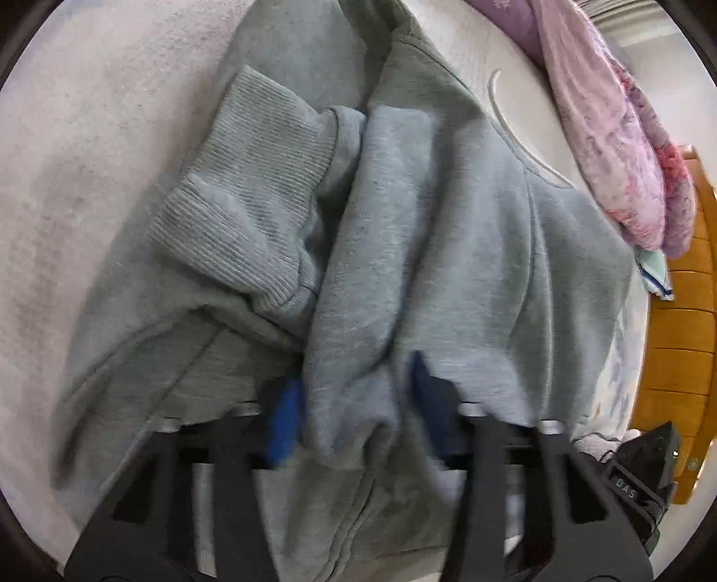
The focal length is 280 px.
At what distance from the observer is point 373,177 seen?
10.0 centimetres

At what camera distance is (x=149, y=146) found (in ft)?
0.316

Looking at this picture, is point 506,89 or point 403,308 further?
point 506,89

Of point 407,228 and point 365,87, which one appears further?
point 365,87

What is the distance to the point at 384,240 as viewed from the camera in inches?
3.92

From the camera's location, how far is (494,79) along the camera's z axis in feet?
0.738

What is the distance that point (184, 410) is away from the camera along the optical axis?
101mm

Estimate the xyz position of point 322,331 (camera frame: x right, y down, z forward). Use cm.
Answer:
(-1.2, 1.5, 9.3)

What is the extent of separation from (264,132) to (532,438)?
14.2cm

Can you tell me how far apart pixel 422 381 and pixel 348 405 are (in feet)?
0.097

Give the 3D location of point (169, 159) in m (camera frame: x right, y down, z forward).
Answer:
(-0.096, -0.065, 0.103)

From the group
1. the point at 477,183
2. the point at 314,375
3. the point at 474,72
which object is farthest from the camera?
the point at 474,72

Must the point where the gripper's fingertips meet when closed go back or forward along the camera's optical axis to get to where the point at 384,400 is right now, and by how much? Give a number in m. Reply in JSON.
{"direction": "back", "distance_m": 0.035}

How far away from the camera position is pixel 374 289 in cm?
9.7

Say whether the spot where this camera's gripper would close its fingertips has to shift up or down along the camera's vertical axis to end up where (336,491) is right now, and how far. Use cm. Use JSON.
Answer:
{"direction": "down", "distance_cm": 8.4}

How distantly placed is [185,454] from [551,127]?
0.505 meters

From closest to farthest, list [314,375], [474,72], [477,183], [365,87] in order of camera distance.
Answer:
[314,375]
[477,183]
[365,87]
[474,72]

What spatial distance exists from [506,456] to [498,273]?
89mm

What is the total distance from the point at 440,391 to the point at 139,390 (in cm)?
13.1

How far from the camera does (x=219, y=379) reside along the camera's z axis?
0.359ft

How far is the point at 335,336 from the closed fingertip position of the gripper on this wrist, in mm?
42

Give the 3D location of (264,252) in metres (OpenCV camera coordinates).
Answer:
(-0.032, -0.012, 0.089)

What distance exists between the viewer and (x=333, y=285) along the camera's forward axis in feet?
0.312

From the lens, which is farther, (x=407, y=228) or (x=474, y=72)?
(x=474, y=72)

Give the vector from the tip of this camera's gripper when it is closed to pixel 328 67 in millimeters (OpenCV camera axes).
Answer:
(-20, -181, 6)

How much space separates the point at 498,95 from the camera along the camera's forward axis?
0.224 meters

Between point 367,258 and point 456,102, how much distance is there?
4.21 inches
